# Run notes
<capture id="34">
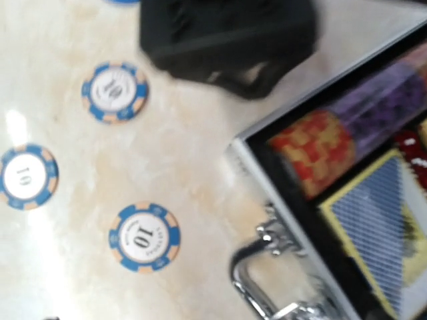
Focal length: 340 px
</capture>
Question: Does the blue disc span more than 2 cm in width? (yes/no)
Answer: yes

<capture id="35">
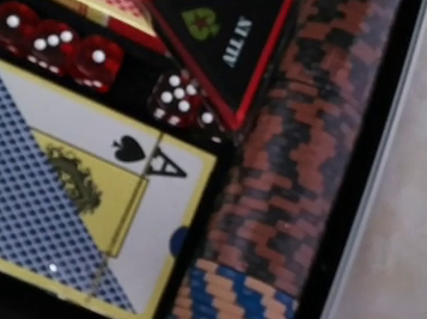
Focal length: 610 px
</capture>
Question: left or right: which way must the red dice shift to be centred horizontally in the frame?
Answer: right

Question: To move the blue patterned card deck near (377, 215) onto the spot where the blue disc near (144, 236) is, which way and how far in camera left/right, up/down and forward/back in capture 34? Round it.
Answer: left 13 cm, down 1 cm, forward 1 cm

